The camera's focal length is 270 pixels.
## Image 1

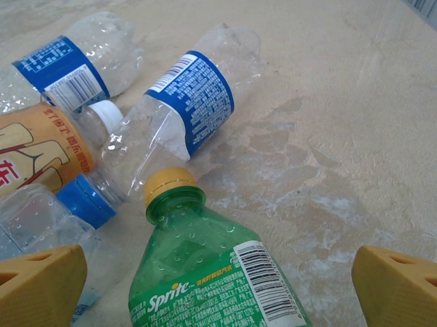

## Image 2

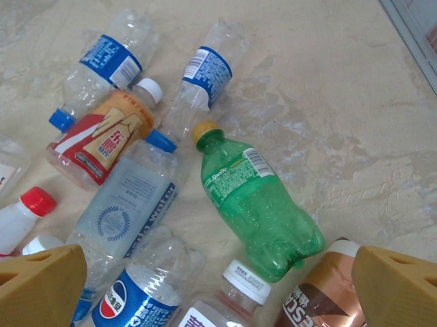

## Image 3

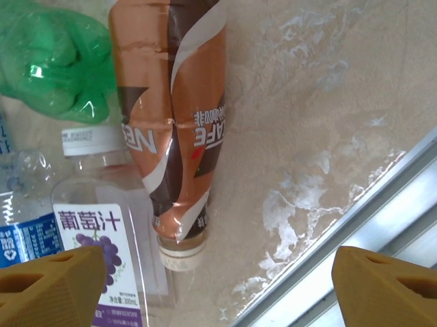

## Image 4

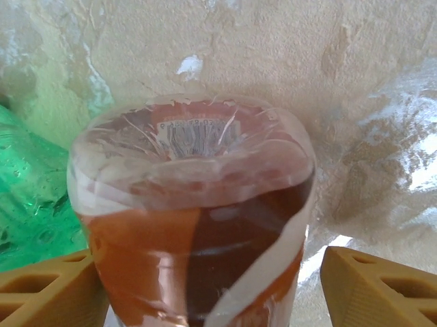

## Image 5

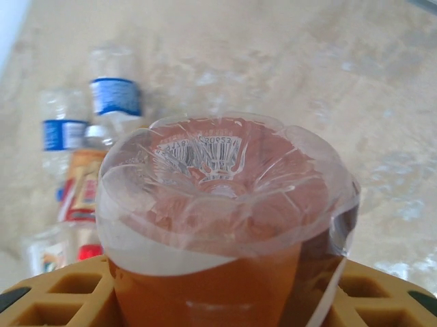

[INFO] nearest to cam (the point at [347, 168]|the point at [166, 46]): the point at [347, 168]
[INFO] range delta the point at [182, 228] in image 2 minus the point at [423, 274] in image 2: 0.202 m
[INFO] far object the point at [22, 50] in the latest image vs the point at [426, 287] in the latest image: the point at [22, 50] in the latest image
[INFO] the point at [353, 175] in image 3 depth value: 0.164 m
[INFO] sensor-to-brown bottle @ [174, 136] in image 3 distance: 0.130 m
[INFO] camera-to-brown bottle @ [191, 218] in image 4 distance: 0.059 m
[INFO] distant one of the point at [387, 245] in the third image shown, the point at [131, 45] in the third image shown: the point at [387, 245] in the third image shown
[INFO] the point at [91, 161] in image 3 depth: 0.170 m
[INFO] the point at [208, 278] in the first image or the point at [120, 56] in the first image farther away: the point at [120, 56] in the first image
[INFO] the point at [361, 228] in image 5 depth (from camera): 0.232 m
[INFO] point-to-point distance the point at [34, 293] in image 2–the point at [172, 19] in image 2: 0.373 m
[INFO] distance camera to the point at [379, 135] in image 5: 0.227 m
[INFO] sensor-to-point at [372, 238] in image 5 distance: 0.228 m
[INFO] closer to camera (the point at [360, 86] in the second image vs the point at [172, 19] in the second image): the point at [360, 86] in the second image
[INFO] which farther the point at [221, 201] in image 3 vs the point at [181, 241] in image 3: the point at [221, 201] in image 3
